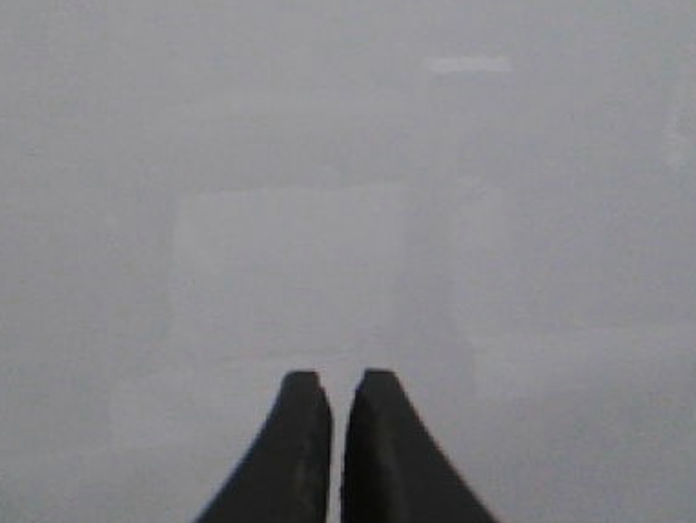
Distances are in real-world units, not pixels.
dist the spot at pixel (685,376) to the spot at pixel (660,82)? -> Roughly 110 mm
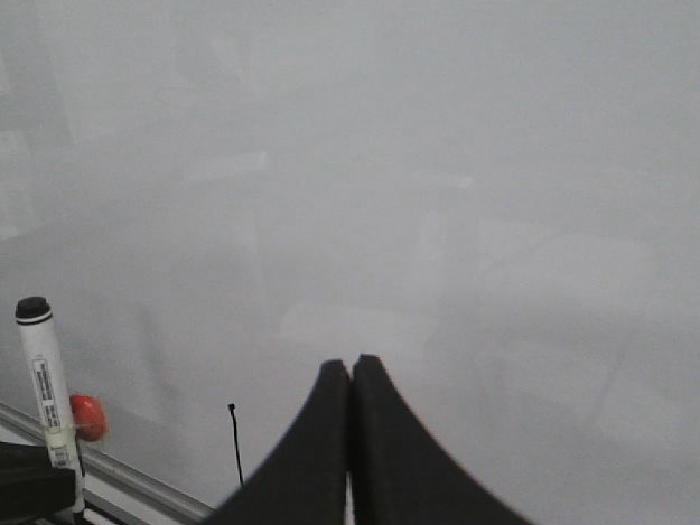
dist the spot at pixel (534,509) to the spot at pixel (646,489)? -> Roughly 53 mm
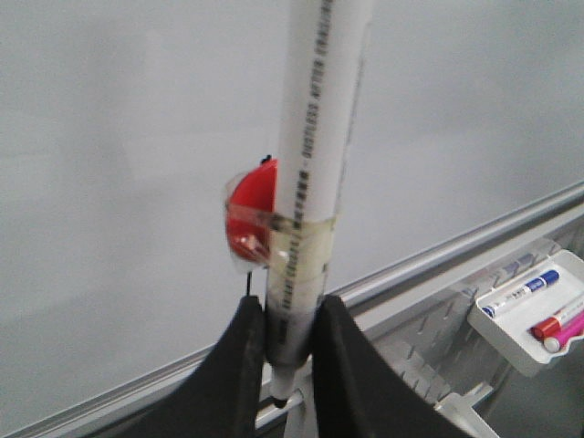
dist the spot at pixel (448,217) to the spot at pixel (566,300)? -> Roughly 300 mm
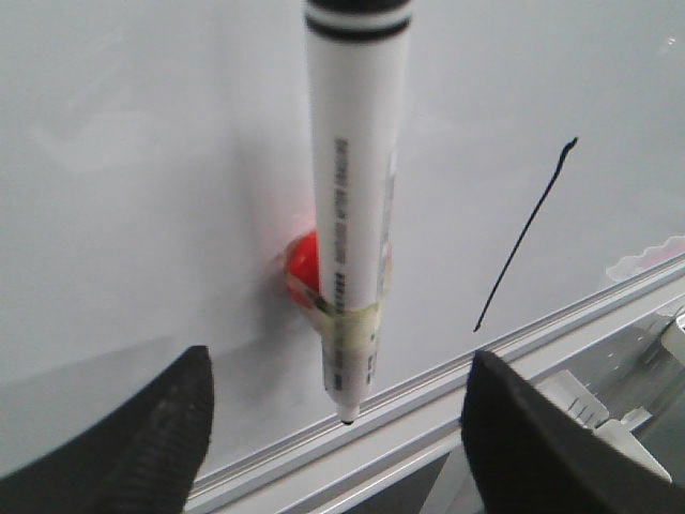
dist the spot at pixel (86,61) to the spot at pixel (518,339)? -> Roughly 235 mm
